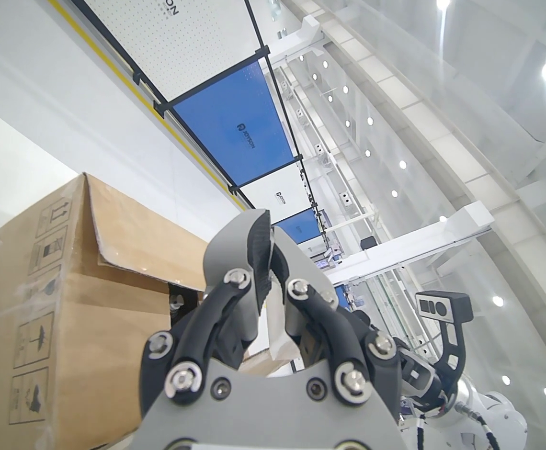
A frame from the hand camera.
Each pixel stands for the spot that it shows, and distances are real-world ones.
How far is it from point [110, 33] over to point [391, 222]?
=> 7.37 m.
Tell which is farther away: point [293, 201] or point [391, 222].
=> Point [391, 222].
I want to know how far point [488, 61] is from the camera.
=> 3.57 m.
Let me know the depth of point [110, 33].
=> 1.60 m.
